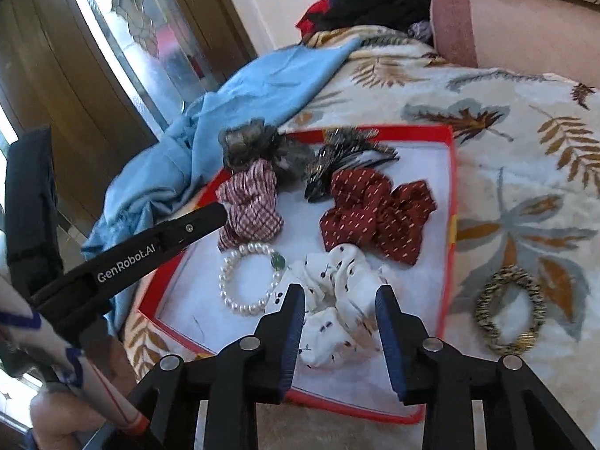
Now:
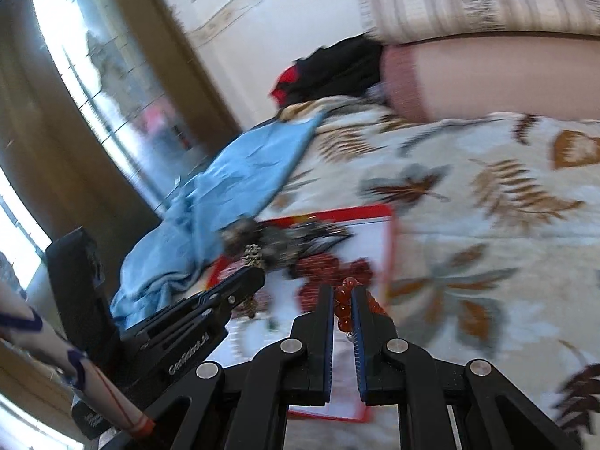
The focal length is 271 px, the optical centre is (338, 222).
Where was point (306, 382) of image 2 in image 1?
on the gripper
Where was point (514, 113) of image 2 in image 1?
[568, 79]
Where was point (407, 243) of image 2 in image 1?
[471, 178]
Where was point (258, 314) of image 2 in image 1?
[260, 246]
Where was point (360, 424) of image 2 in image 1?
[404, 422]
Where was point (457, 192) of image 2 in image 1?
[523, 135]
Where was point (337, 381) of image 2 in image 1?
[374, 354]
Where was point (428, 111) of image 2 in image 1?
[478, 56]
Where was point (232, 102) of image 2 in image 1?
[254, 32]
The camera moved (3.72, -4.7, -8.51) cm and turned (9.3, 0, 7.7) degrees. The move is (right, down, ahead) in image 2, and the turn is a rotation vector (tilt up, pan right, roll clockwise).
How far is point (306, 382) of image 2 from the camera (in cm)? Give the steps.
Match in image 1: it moves with the camera, so can't triangulate
Depth by eye ≈ 6.8 cm
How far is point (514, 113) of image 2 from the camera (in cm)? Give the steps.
Match in image 1: (568, 79)
Lens distortion: too large to triangulate
Depth by eye ≈ 45.3 cm
